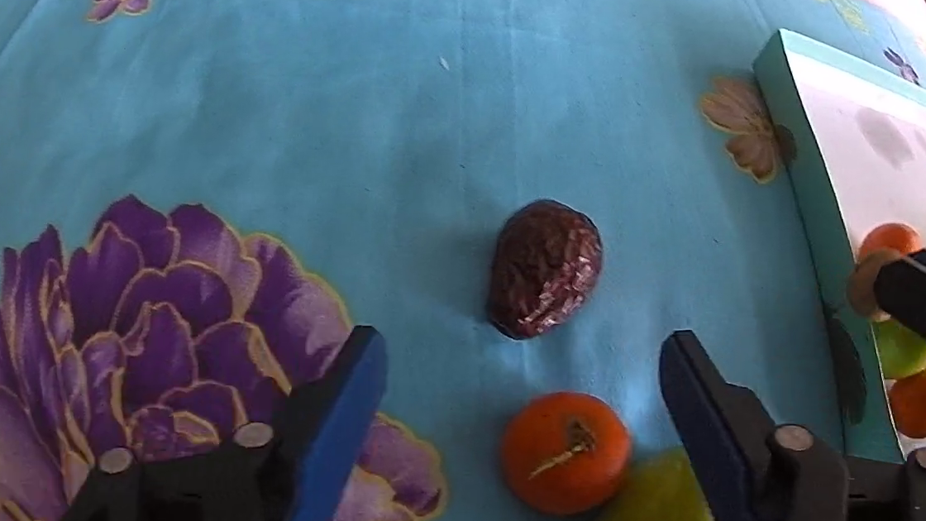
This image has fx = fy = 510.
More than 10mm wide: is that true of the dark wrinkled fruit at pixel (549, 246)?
yes
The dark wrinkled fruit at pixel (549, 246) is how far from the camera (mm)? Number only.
151
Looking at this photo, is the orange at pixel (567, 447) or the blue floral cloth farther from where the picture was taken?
blue floral cloth
